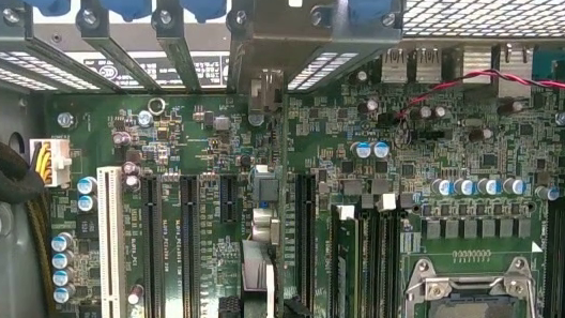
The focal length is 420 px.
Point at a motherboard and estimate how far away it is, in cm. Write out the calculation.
Location: (383, 214)
Opposite edges: (54, 266), (553, 221)
Size in pixels = sqrt((553 - 54)**2 + (266 - 221)**2) = 501 px
Physical size ~ 27.5 cm
Distance from the camera = focal length * physical size / size in pixels = 420 * 27.5 / 501 = 23.1 cm
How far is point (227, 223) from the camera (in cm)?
22.8
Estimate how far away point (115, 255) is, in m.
0.22
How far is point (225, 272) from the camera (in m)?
0.23
